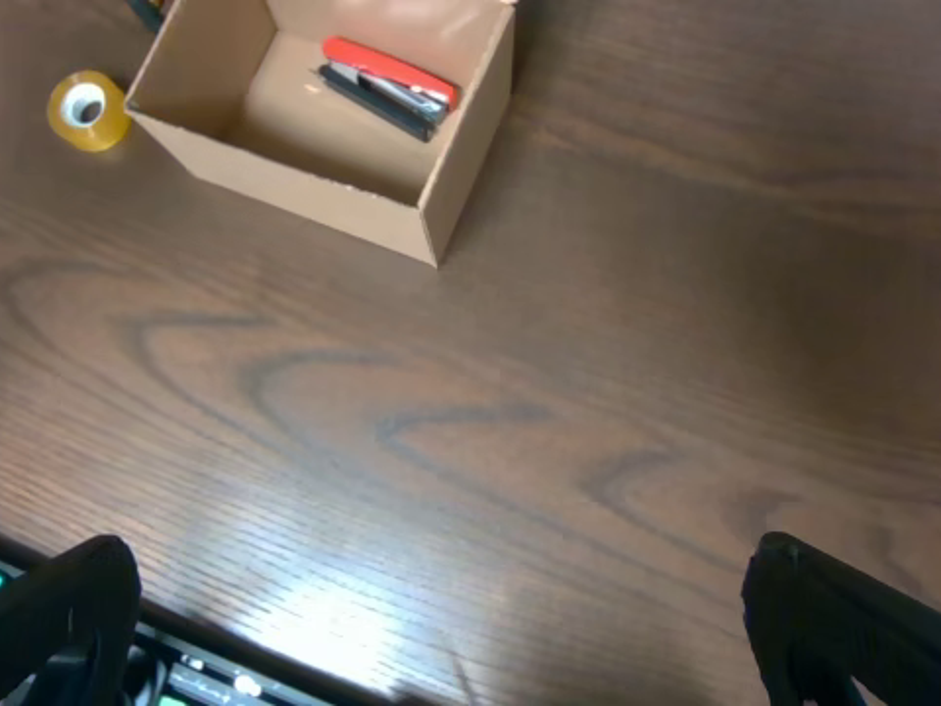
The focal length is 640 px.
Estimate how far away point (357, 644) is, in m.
0.40
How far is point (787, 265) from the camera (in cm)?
41.3
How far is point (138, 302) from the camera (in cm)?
45.2
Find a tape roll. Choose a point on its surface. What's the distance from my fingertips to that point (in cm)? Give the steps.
Where the fingertips would meet: pixel (430, 584), depth: about 9.5 cm
Tape roll: pixel (91, 120), depth: about 47.5 cm
Ahead = object depth - fingertip depth = 47.5 - 9.5 = 38.0 cm
Right of the fingertips: about -25.6 cm
Down from the fingertips: about -20.8 cm
Distance = sqrt(ahead^2 + right^2 + down^2) = sqrt(38.0^2 + (-25.6)^2 + (-20.8)^2) = 50.3 cm
